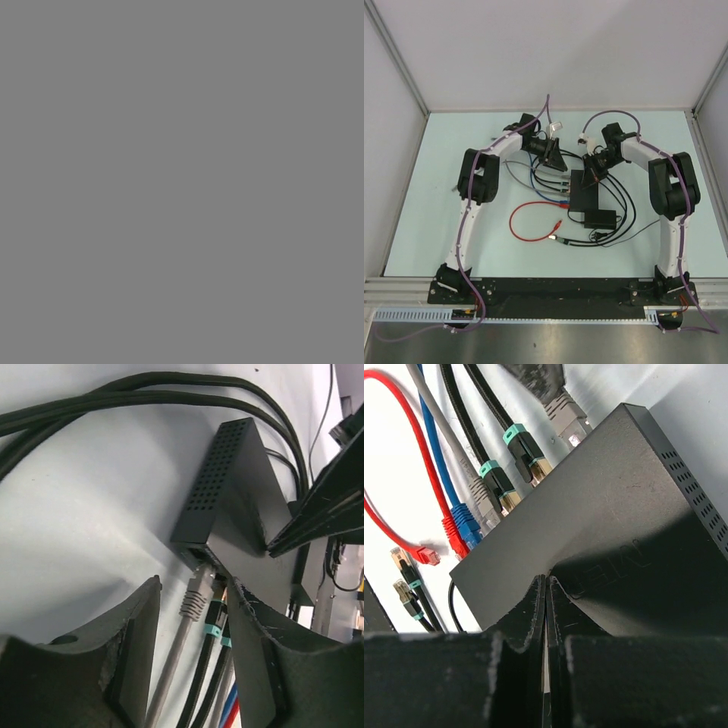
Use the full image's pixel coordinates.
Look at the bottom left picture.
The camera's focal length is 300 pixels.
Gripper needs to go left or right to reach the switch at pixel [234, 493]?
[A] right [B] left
[A]
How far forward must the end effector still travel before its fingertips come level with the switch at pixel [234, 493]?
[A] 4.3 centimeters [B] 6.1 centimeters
[B]
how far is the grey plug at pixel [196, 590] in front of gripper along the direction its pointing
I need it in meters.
0.006 meters.
